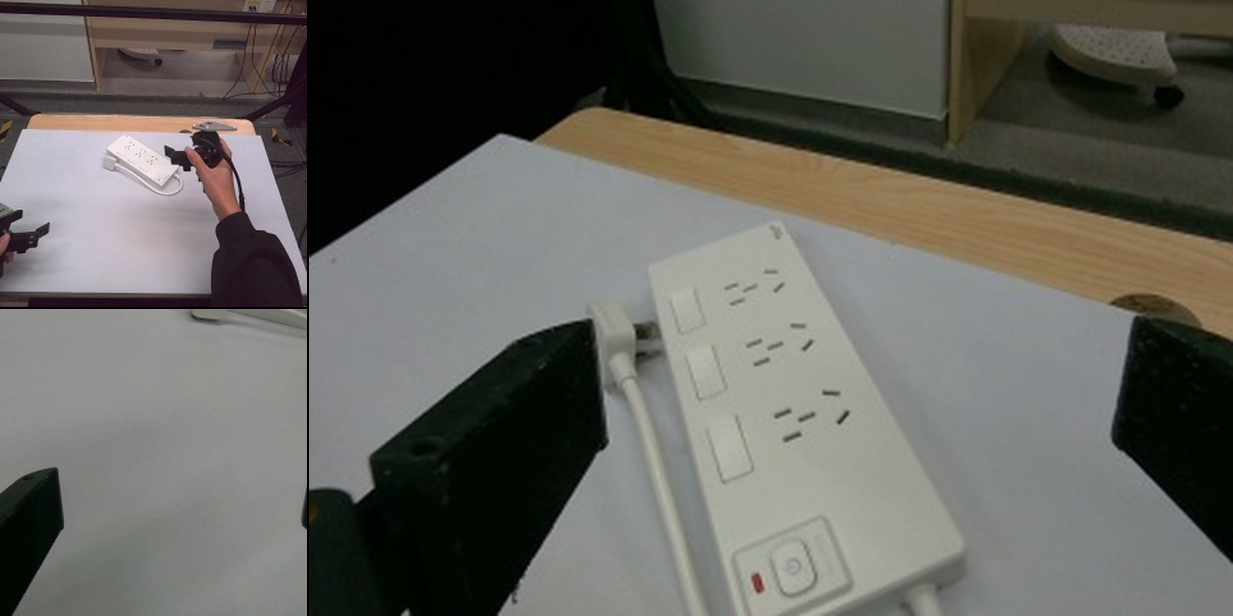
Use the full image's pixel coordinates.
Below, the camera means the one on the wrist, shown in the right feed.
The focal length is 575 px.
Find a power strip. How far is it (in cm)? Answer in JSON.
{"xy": [778, 409], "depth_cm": 25.3}
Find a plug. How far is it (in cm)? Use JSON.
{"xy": [612, 327], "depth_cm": 28.8}
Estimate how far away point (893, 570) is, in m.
0.200
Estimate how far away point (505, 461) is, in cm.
6.8
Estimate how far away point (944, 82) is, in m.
1.413
